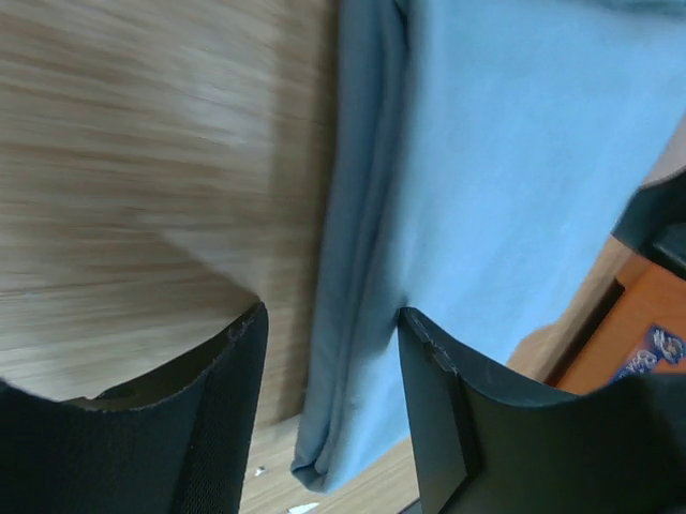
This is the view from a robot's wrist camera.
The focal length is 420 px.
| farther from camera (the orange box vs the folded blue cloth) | The orange box |
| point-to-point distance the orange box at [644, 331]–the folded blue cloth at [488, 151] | 0.492 meters |
